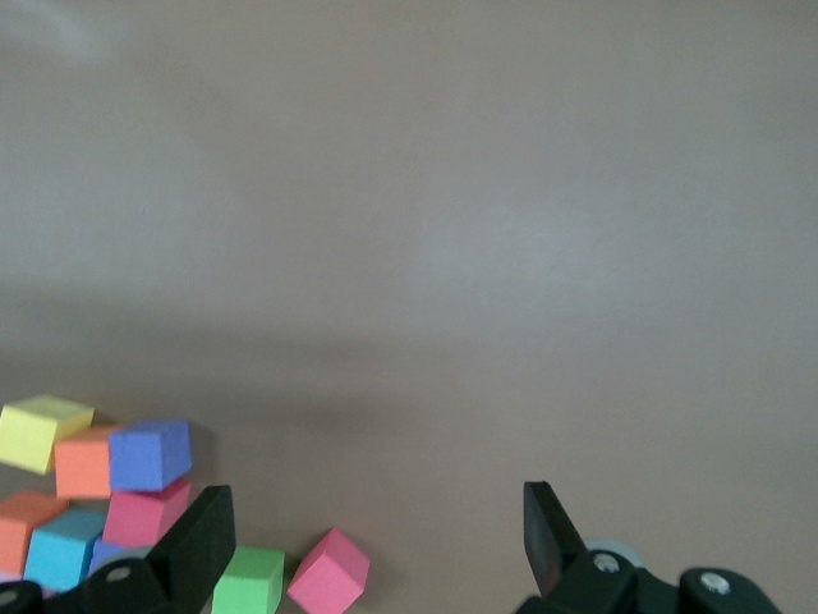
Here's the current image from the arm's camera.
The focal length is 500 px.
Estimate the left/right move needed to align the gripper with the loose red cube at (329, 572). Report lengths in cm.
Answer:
left: 7.4
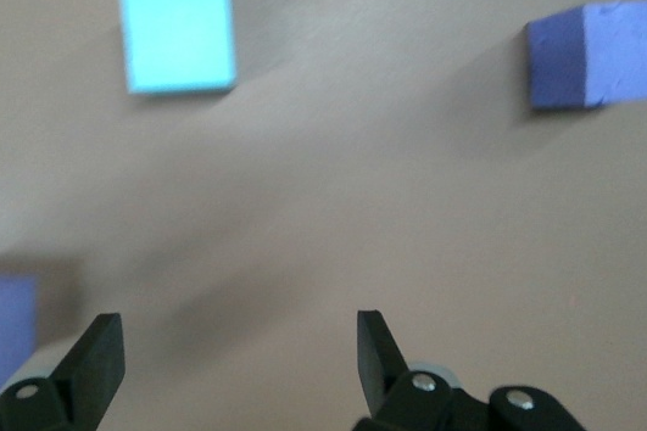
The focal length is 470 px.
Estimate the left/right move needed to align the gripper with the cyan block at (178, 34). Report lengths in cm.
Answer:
left: 4.3
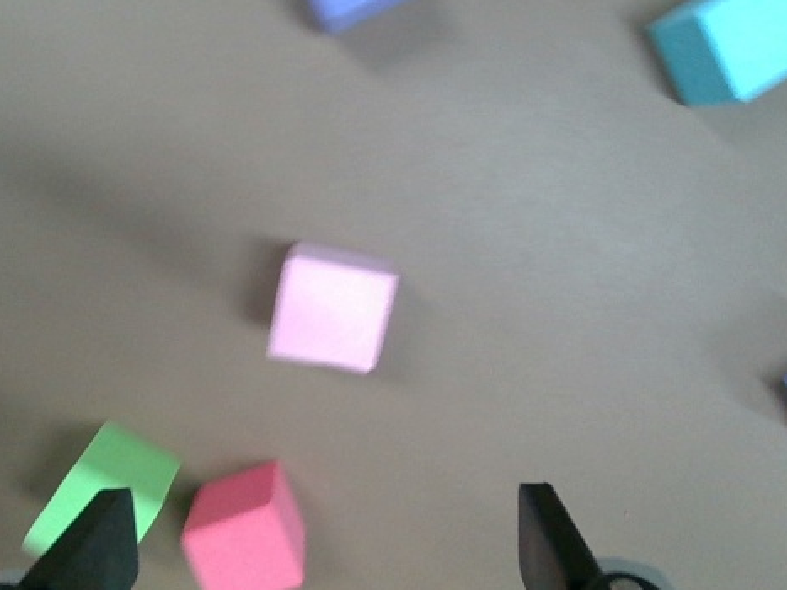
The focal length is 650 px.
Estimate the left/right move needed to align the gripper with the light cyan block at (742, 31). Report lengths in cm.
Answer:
right: 23.1
